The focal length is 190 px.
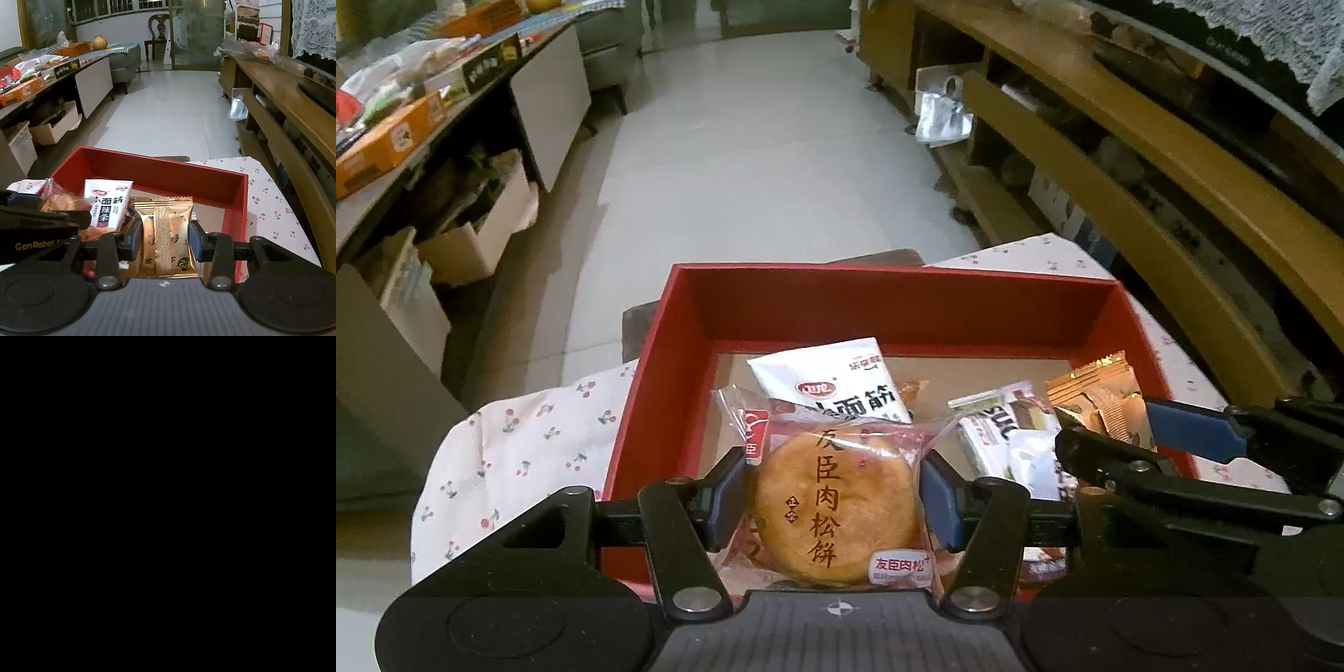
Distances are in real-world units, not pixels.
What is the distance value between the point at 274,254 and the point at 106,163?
0.299 metres

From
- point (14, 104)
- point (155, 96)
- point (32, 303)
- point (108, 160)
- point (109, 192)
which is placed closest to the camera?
point (32, 303)

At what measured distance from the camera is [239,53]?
878mm

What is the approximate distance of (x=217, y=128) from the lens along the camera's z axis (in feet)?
3.466

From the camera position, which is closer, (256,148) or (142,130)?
(256,148)

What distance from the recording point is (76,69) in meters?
0.793

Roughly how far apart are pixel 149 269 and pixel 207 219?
0.172 meters

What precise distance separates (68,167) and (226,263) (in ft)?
0.987

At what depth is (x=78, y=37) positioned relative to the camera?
2.773 metres

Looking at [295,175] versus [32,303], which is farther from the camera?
[295,175]

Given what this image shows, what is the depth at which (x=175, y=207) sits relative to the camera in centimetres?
14.8

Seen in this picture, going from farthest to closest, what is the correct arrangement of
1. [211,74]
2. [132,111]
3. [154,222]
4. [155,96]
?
[211,74] > [155,96] > [132,111] > [154,222]

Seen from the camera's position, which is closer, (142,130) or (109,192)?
(109,192)

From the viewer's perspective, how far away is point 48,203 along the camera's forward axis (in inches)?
6.28

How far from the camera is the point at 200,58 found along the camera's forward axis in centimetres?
223.6

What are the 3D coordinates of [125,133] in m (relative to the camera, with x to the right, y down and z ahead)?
(-0.236, -0.196, 1.052)

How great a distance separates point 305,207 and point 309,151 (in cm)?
13.3

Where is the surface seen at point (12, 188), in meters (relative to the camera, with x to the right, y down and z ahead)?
(-0.335, 0.038, 0.314)

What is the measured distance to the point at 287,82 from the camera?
0.523 m

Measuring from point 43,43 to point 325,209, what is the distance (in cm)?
331.2

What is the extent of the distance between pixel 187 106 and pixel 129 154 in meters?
1.121

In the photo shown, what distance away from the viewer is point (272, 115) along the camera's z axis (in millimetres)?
479

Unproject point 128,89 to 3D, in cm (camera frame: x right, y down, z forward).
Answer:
(-36.4, -73.5, 167.9)
